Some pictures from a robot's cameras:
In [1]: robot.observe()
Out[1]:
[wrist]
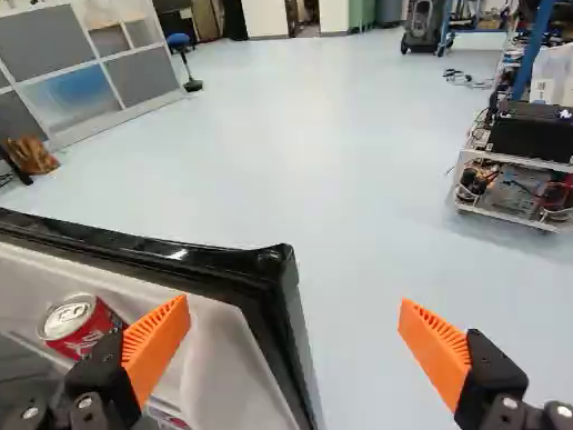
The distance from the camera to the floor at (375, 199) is 1.55 m.
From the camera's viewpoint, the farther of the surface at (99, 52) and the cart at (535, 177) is the surface at (99, 52).
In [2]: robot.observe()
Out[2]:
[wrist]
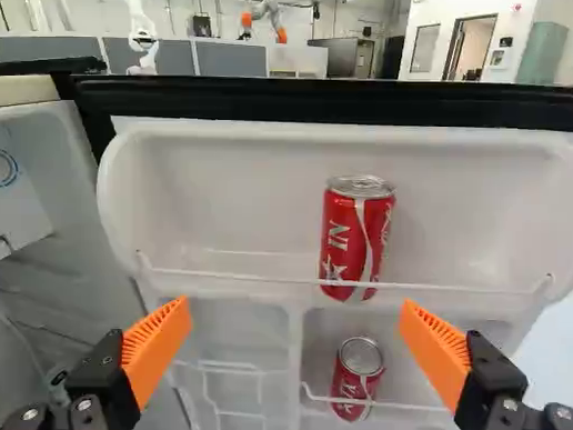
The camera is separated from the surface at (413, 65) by 7.13 m.
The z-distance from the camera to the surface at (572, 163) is 0.19 m.
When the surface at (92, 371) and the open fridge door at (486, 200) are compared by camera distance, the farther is the open fridge door at (486, 200).
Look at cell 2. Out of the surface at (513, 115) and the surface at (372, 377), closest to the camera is the surface at (513, 115).
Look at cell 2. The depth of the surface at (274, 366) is 0.28 m.
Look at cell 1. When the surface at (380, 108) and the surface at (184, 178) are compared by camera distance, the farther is the surface at (380, 108).
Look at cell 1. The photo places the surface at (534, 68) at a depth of 1.11 m.
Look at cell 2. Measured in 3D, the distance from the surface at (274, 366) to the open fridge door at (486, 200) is 0.27 m.
